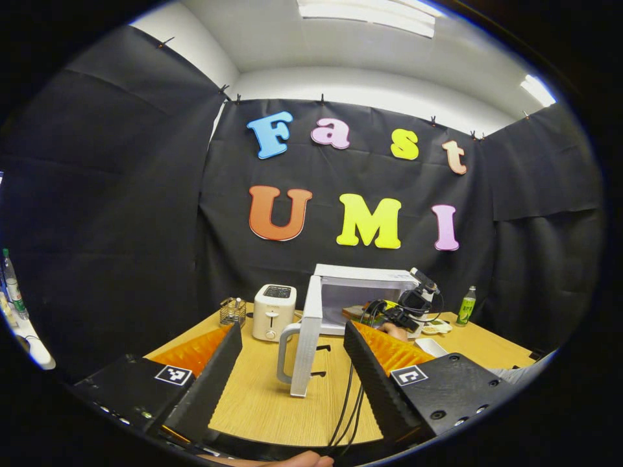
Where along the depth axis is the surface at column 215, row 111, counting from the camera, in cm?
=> Estimated at 91.2 centimeters.
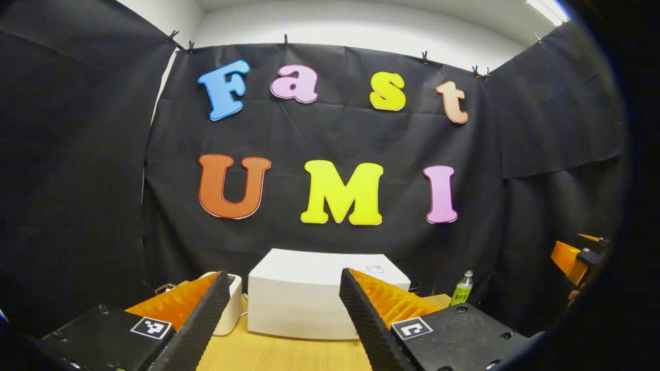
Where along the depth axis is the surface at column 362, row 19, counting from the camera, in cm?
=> Estimated at 108.6 centimeters.
